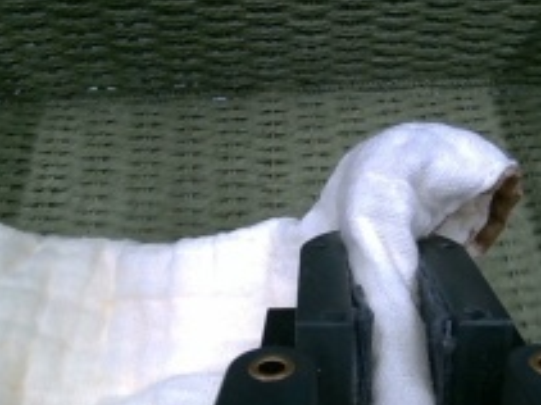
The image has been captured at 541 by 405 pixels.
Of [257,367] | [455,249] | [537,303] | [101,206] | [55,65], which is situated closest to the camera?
[257,367]

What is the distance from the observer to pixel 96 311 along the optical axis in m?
0.110

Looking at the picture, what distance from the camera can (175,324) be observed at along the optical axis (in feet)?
0.332

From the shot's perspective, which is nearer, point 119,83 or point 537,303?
point 537,303

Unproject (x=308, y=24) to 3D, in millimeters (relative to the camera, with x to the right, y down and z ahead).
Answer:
(24, -105, 337)

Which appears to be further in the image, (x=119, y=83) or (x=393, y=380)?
(x=119, y=83)

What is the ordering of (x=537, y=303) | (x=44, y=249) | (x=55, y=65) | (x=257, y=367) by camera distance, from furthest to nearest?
1. (x=55, y=65)
2. (x=537, y=303)
3. (x=44, y=249)
4. (x=257, y=367)

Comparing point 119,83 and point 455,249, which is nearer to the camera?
point 455,249

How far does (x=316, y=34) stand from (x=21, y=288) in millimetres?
270

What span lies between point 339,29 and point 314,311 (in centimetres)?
29.2

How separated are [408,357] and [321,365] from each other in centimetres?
1.5

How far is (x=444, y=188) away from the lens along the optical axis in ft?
0.300

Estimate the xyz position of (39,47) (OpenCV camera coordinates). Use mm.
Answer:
(-134, -90, 349)

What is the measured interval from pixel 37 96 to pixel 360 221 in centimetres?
33.8

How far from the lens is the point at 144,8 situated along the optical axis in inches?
12.96

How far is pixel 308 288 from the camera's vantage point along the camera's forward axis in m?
0.080

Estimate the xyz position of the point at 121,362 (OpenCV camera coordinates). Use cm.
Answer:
(-2.6, 2.8, 10.0)

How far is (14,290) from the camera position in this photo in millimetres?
110

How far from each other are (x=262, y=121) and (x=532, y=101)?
18.0 cm

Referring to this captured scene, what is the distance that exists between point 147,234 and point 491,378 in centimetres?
26.9

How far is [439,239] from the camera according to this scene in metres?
0.094

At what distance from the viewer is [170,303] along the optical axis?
4.12 inches

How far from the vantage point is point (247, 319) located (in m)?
0.098
